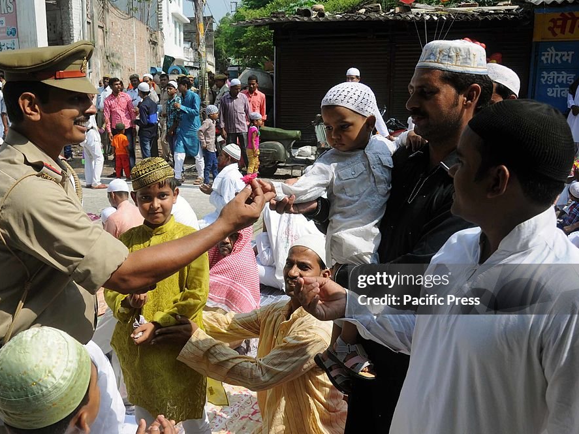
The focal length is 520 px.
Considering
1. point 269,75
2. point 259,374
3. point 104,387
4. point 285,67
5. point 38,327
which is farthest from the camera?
point 269,75

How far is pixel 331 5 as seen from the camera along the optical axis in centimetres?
2783

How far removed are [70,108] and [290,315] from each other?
1.65 m

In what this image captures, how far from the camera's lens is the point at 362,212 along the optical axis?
2.26 metres

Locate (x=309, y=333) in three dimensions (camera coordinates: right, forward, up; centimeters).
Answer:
(11, 275, -61)

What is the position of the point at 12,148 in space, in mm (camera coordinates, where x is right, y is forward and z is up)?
(-1030, 1930, 255)

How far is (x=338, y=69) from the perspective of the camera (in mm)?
13690

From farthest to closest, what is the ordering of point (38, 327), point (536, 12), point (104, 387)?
point (536, 12) → point (104, 387) → point (38, 327)

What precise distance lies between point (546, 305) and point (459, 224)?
74 centimetres

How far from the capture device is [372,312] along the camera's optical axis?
68.1 inches

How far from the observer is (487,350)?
4.15 feet

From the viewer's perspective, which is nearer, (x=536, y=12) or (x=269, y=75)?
(x=536, y=12)

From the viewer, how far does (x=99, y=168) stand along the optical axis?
10730 mm

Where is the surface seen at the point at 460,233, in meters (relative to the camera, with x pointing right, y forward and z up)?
(0.52, 1.61, -0.05)

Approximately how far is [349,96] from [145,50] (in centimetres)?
2643

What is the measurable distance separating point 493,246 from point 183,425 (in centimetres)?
228

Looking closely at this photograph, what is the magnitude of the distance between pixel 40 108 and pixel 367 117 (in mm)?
1352

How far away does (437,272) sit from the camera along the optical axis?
1.56 meters

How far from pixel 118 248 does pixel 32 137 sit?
58cm

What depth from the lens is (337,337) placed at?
2.43m

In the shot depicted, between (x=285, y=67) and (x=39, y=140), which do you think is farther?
(x=285, y=67)

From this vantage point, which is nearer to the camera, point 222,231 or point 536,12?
point 222,231

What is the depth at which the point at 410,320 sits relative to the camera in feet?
5.57
